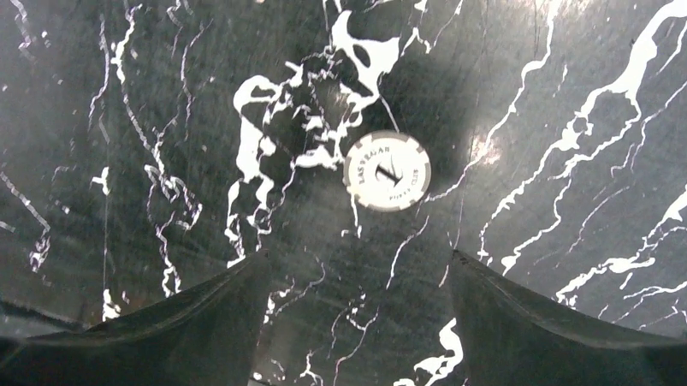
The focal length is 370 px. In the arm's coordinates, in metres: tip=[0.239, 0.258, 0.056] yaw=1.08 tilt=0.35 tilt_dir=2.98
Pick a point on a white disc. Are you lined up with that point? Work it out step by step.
White disc: pixel (387, 170)
Going straight down, the gripper lands at: (367, 208)
Error right in the picture: about 0.009 m
Error up in the picture: about 0.021 m
Picture right, in the arm's axes = (cos(yaw), sin(yaw)) = (cos(1.08), sin(1.08)) = (0.471, 0.882)
Picture up, in the arm's axes = (-sin(yaw), cos(yaw)) = (-0.882, 0.471)
Move = error right * picture right + error up * picture up = 0.009 * (0.471, 0.882) + 0.021 * (-0.882, 0.471) = (-0.014, 0.018) m
Target = tip + move = (0.239, 0.258) + (-0.014, 0.018) = (0.225, 0.276) m
Distance to move = sqrt((-0.014)^2 + 0.018^2) = 0.023 m
Lined up (within 0.02 m)? 0.023 >= 0.02, so no
